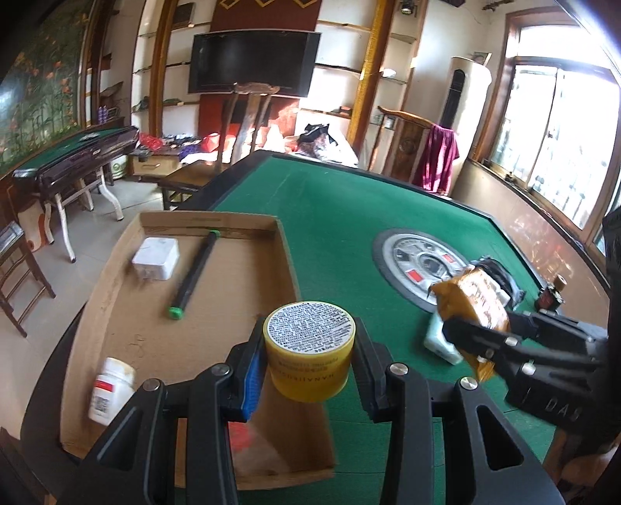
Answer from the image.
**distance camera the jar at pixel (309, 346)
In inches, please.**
3.6

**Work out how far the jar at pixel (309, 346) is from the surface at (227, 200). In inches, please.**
15.4

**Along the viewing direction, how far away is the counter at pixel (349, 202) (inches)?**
19.5

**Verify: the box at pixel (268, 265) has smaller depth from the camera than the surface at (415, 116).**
yes

